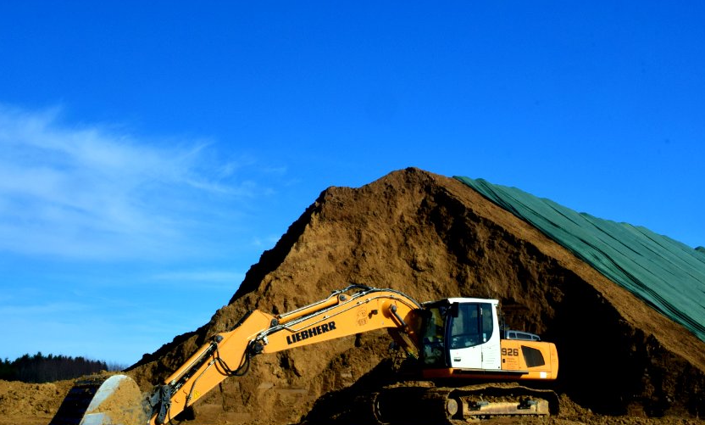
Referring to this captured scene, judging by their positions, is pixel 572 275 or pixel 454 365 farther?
pixel 572 275

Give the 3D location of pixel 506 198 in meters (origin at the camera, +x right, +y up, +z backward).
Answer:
(5.23, 0.49, -26.13)

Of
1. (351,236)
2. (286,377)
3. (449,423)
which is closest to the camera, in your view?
(449,423)

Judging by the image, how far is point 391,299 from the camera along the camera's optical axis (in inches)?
609

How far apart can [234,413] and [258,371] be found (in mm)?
1195

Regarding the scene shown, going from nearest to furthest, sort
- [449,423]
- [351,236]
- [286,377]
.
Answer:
[449,423] → [286,377] → [351,236]

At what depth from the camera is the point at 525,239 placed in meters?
22.4

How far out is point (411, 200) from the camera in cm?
2412

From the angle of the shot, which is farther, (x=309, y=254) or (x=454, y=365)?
(x=309, y=254)

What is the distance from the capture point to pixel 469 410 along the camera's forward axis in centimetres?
1501

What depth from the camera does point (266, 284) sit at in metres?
20.6

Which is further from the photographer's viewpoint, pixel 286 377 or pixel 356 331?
pixel 286 377

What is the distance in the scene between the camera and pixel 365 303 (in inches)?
592

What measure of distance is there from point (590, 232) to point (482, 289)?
23.6 ft

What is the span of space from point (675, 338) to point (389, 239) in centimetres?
817

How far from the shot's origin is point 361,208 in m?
23.5

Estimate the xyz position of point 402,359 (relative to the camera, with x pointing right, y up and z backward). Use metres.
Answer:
(1.20, -3.54, -18.56)

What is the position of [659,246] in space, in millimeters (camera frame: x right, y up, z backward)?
(12620, -1393, -31746)

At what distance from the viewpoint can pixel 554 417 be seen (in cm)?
1618

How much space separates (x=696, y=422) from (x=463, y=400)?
5.74 m

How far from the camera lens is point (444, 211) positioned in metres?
23.6

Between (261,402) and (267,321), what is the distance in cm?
563

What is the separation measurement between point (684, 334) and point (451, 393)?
8366mm
